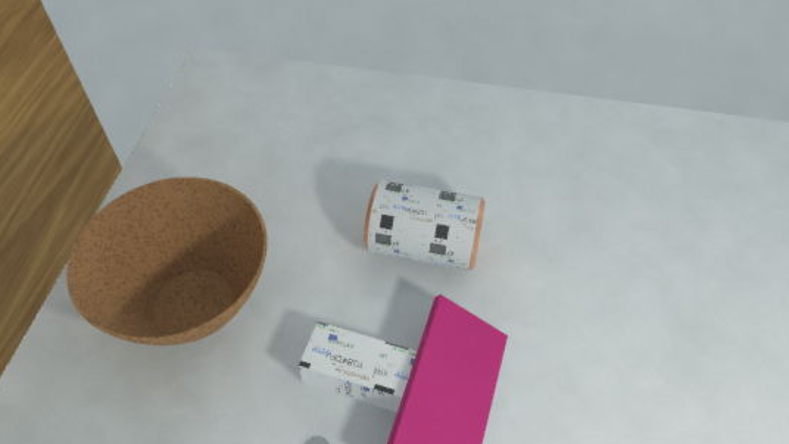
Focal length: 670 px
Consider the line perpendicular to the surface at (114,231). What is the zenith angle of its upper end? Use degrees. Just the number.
67
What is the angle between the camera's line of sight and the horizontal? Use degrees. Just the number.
54
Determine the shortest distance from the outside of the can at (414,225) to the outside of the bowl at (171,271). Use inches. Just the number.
3.8
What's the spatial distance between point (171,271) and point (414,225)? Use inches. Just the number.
9.8
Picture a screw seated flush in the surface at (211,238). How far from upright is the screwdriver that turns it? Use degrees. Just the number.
61
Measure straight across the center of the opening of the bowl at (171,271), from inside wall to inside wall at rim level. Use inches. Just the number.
6.5
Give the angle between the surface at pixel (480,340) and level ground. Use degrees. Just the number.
31
